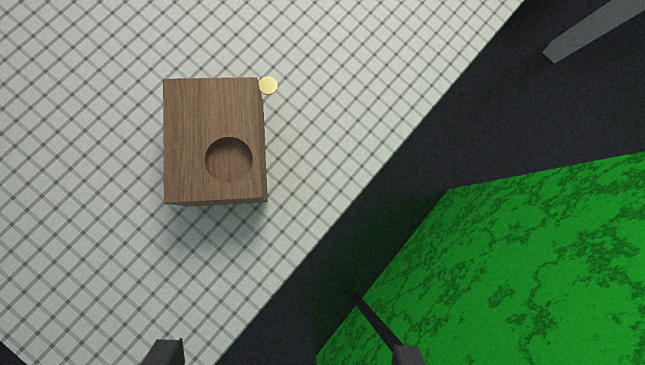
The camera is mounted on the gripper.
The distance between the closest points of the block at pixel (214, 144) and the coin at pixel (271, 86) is 1.2 centimetres.
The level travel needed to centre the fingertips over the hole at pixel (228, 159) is 12.8 centimetres.
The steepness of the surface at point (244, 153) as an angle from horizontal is 0°.
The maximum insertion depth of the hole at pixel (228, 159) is 1.4 centimetres.
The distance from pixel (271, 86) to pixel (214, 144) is 12.4 centimetres.
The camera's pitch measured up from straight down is 9°.
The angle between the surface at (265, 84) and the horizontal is 0°.
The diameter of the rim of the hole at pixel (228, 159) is 4.6 centimetres.
